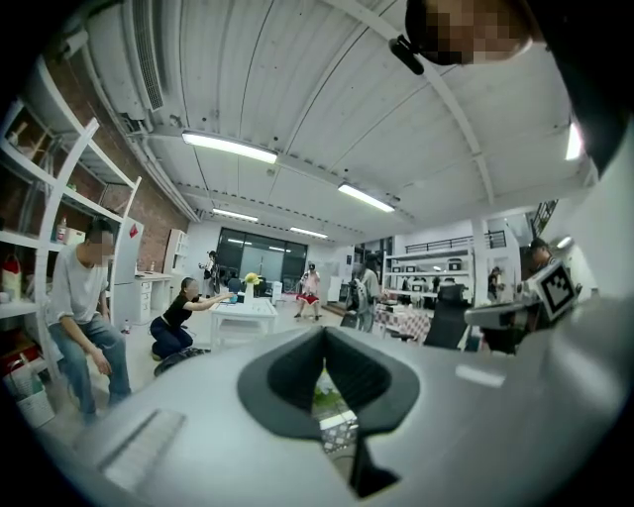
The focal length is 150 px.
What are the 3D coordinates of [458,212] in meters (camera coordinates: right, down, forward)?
(3.217, -0.961, 2.723)

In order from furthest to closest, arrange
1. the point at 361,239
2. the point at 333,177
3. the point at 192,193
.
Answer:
1. the point at 361,239
2. the point at 192,193
3. the point at 333,177

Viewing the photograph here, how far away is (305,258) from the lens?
204.01 inches

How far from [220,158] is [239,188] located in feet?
3.152

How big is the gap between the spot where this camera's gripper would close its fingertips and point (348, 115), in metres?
1.989

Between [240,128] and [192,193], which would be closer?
[240,128]

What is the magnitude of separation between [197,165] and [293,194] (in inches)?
80.45

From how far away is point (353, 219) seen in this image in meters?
4.056

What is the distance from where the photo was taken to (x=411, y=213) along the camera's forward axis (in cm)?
326.3

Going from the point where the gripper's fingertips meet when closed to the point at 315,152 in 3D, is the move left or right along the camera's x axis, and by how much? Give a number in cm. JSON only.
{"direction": "left", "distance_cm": 9.2}

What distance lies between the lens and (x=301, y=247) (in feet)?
16.894

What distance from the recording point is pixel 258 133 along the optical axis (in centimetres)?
157.8

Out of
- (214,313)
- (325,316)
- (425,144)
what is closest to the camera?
(214,313)

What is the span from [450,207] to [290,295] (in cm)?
524.8

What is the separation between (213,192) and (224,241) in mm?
1652

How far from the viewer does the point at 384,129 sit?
54.31 inches

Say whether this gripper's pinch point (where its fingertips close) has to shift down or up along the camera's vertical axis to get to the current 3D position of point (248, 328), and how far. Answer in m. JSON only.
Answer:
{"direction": "down", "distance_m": 0.680}

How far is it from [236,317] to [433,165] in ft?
10.069

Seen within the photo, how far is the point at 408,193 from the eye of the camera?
2541 millimetres

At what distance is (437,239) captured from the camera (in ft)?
22.174

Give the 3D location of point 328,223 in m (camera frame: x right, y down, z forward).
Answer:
(0.220, -0.931, 4.586)

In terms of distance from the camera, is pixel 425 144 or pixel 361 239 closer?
pixel 425 144

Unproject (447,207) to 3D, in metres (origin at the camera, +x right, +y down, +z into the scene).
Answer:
(2.788, -1.015, 2.659)

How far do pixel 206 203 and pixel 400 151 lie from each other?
15.617ft

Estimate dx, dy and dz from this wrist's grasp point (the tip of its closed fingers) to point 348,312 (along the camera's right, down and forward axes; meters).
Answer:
(0.370, 0.784, 1.895)

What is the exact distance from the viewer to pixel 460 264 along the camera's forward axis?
6.973 feet

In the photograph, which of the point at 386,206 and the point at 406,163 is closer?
the point at 406,163
